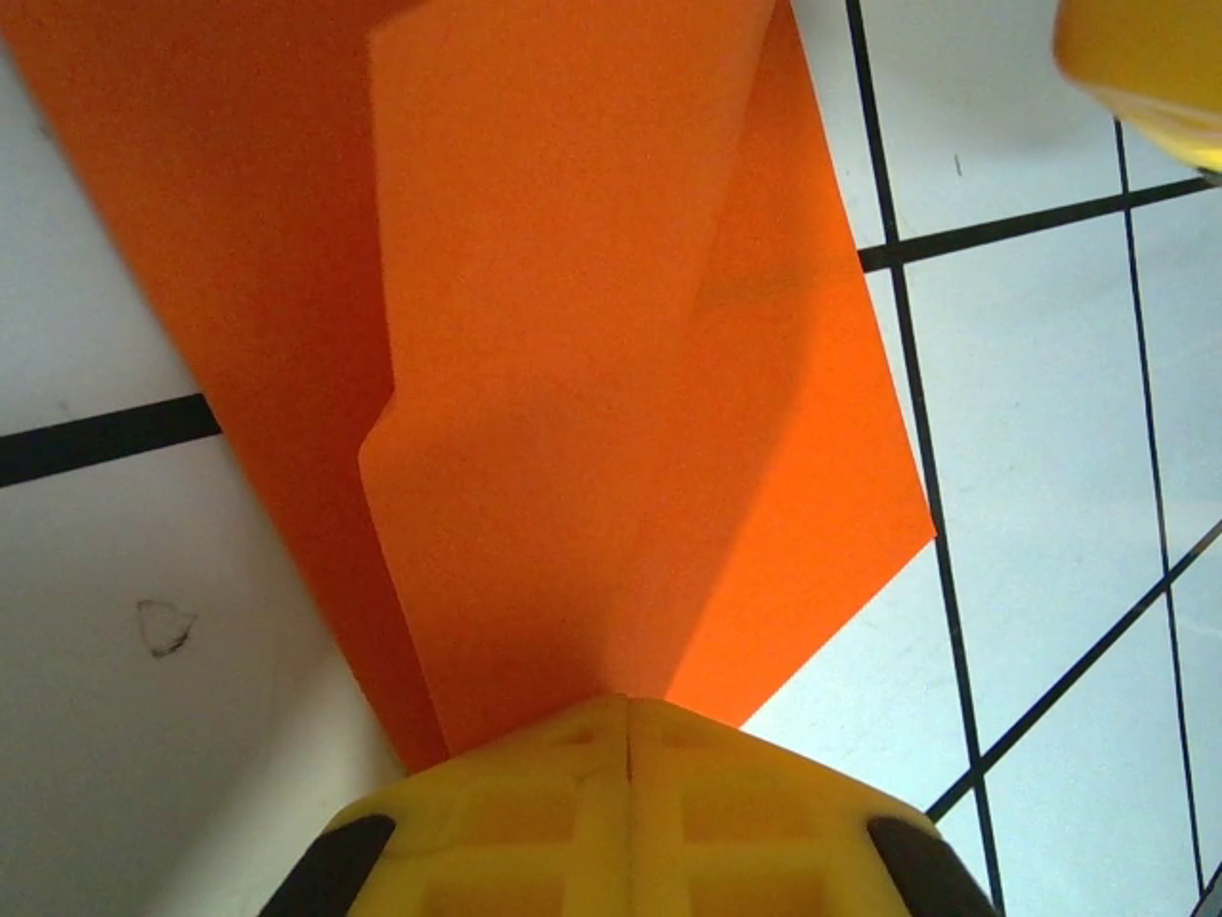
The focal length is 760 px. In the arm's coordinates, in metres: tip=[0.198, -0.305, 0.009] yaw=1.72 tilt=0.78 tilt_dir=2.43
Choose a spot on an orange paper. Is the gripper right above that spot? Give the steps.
Orange paper: at (575, 344)
Spot straight below the gripper: (608, 733)
Error right in the picture ~ -0.008 m
Error up in the picture ~ 0.048 m
Picture right, in the arm's axes = (cos(yaw), sin(yaw)) = (cos(1.72), sin(1.72)) = (-0.149, 0.989)
Picture up, in the arm's axes = (-sin(yaw), cos(yaw)) = (-0.989, -0.149)
Move = error right * picture right + error up * picture up = -0.008 * (-0.149, 0.989) + 0.048 * (-0.989, -0.149) = (-0.046, -0.015) m
New position = tip + move = (0.198, -0.305) + (-0.046, -0.015) = (0.152, -0.320) m
Length of the move = sqrt((-0.046)**2 + (-0.015)**2) = 0.048 m
Lined up (within 0.02 m)? 0.048 >= 0.02, so no
